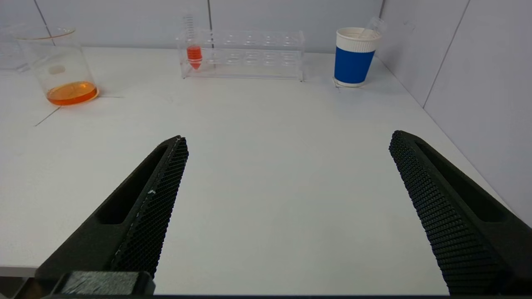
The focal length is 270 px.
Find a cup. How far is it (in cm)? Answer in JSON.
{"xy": [50, 47], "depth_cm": 37.9}
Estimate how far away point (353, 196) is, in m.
0.29
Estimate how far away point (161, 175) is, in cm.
9.7
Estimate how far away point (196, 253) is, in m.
0.24
